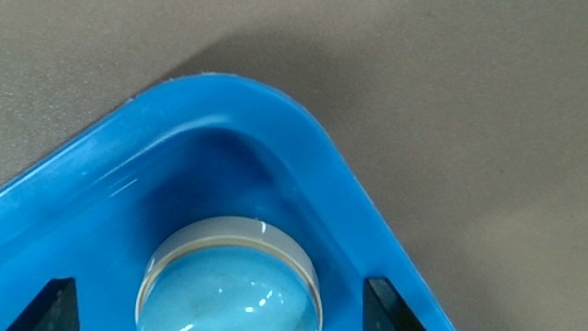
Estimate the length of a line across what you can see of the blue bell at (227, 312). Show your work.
Actual span ~ 6.0 cm
Edges: (135, 312), (322, 312)
Span in pixels = 322 - 135 = 187 px
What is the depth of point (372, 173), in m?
0.166
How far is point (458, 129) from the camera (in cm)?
16.1
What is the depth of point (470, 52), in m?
0.155
